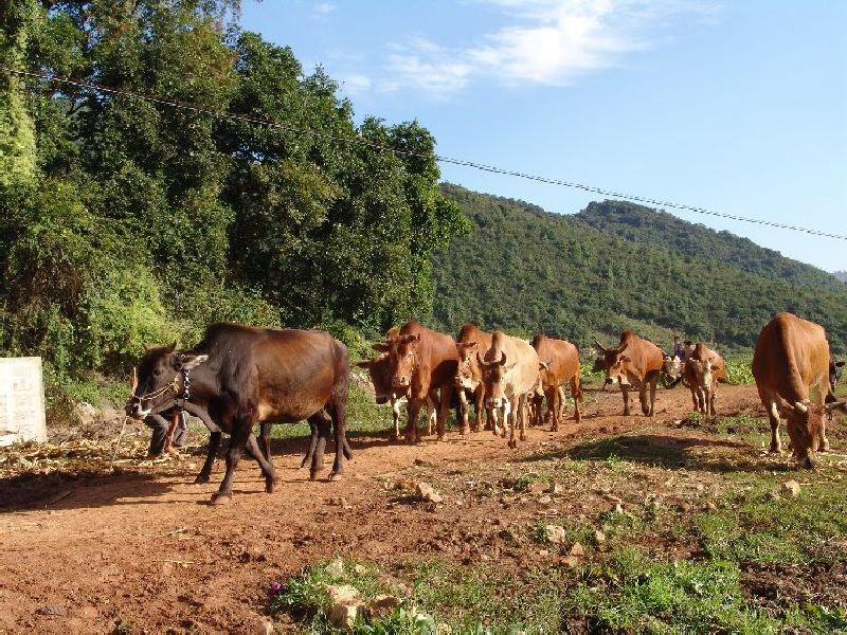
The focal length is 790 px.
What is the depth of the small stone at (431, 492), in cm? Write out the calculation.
Endpoints: (417, 484), (441, 502)
True size ≈ 34.4 cm
Size in pixels = √((441 − 417)² + (502 − 484)²) = 30 px
Distance = focal length × true size ÷ size in pixels = 790 × 34.4 ÷ 30 = 905.9 cm
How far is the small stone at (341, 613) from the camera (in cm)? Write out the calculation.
Endpoints: (327, 614), (358, 614)
True size ≈ 22.6 cm
Size in pixels = 358 − 327 = 31 px
Distance = focal length × true size ÷ size in pixels = 790 × 22.6 ÷ 31 = 575.9 cm
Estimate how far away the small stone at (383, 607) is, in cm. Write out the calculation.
Endpoints: (367, 605), (399, 605)
True size ≈ 23.6 cm
Size in pixels = 399 − 367 = 32 px
Distance = focal length × true size ÷ size in pixels = 790 × 23.6 ÷ 32 = 582.6 cm
